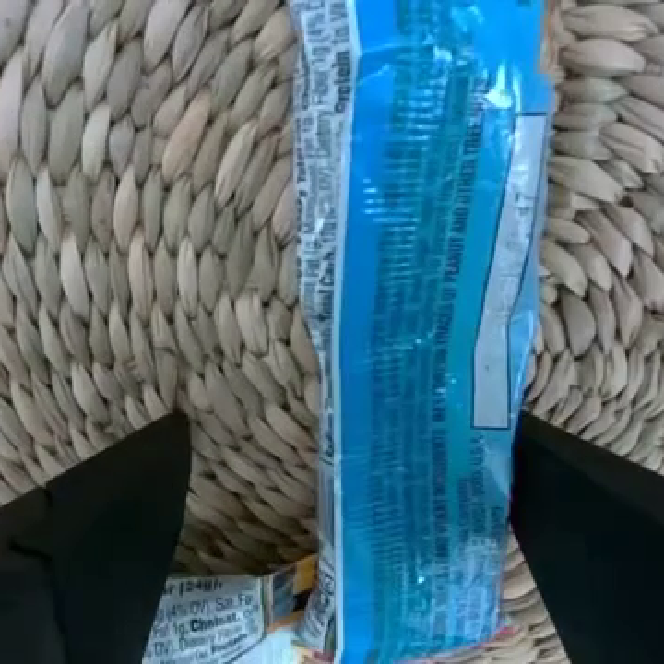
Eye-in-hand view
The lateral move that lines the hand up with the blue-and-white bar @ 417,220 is 6 millimetres right.
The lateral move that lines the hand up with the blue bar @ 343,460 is 3 millimetres left.
